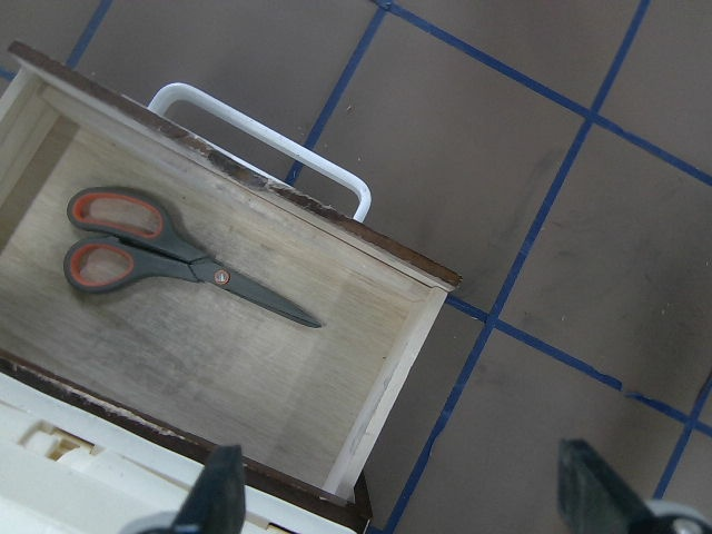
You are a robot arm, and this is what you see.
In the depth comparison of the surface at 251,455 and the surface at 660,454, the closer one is the surface at 251,455.
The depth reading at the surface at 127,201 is 38.0cm.
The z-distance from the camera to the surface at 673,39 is 54.5cm.
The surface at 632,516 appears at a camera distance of 10.9cm.
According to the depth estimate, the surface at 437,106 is 52.4cm from the camera.
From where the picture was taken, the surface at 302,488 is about 29.6cm away.
